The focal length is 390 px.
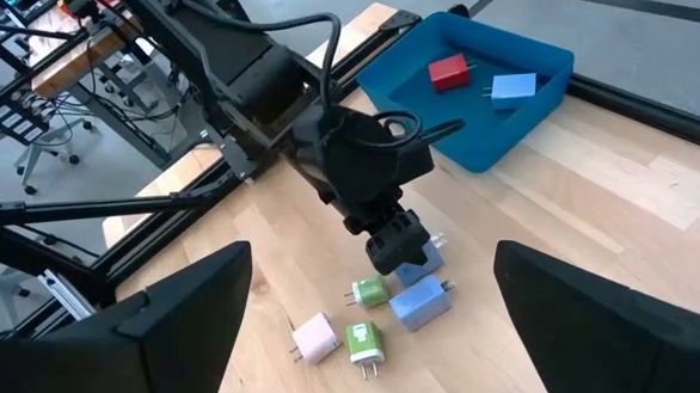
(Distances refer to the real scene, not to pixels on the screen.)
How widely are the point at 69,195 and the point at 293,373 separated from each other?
9.008 ft

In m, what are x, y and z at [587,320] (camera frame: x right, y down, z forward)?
(0.045, 0.023, 0.074)

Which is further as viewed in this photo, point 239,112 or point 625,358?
point 239,112

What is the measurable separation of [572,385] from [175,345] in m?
0.077

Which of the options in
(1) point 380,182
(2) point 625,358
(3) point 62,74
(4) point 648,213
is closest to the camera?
(2) point 625,358

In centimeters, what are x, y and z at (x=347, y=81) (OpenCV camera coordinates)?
(-0.6, -21.0, 70.7)

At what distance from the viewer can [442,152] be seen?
54.2 centimetres

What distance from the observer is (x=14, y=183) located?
279.1 centimetres

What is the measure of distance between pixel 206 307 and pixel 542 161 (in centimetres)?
49.4

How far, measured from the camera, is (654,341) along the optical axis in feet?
0.198

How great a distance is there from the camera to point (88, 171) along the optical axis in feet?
8.605

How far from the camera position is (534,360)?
9.1 centimetres

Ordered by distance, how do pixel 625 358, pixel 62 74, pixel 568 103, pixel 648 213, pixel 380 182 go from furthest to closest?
pixel 62 74, pixel 568 103, pixel 648 213, pixel 380 182, pixel 625 358

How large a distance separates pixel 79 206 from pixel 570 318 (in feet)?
2.135

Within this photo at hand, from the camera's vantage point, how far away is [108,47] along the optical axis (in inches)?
58.69

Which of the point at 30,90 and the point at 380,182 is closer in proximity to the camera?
the point at 380,182

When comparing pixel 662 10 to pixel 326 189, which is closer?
pixel 326 189

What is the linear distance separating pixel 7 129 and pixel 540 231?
6.553ft

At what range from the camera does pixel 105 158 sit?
2.642m

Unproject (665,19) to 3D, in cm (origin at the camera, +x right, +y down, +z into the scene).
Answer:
(127.7, -71.4, 157.3)

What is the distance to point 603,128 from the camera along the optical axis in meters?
0.480

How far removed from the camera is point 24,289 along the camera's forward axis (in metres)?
2.030

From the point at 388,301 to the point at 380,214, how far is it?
0.146 meters
